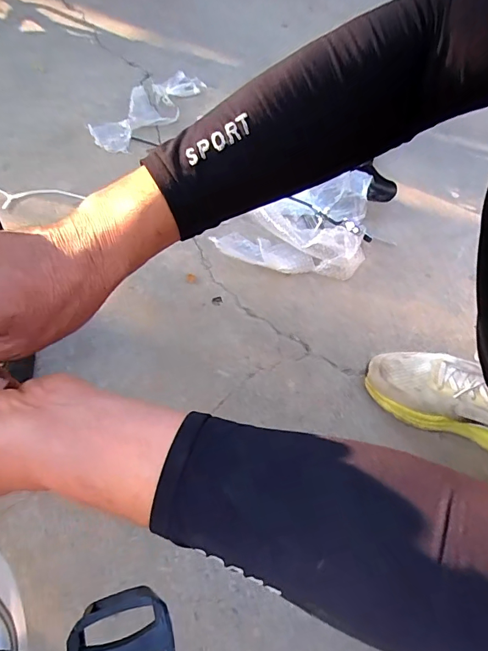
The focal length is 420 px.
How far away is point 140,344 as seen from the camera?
23.95 inches

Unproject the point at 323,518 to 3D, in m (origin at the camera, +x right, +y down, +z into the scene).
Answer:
(0.036, 0.087, 0.190)

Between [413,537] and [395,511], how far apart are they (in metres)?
0.01

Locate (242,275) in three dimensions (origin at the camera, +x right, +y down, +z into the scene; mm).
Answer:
(-3, -82, 693)

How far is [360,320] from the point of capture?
0.69m

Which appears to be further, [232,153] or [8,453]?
[232,153]

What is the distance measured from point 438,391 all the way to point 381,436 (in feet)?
0.33

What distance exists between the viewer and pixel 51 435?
0.20 meters

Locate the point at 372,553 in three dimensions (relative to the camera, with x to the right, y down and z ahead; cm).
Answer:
(5.6, 9.9, 18.3)

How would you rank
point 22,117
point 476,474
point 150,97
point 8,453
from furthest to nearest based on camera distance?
point 150,97 > point 22,117 > point 476,474 > point 8,453

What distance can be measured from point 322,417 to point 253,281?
0.24 m

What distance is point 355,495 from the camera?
19.4cm

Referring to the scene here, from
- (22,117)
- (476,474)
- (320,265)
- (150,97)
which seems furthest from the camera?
(150,97)

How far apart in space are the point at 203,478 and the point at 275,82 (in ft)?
0.77

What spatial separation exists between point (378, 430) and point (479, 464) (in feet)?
0.44

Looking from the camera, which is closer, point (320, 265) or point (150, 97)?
point (320, 265)

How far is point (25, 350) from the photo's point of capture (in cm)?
24.1

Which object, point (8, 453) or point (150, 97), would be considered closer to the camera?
point (8, 453)

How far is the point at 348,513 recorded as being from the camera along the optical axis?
7.50 inches

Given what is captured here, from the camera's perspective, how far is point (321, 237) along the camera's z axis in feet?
2.29

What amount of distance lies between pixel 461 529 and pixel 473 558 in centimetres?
1.2

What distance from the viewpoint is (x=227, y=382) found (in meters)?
0.60

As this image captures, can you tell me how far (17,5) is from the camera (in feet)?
3.54
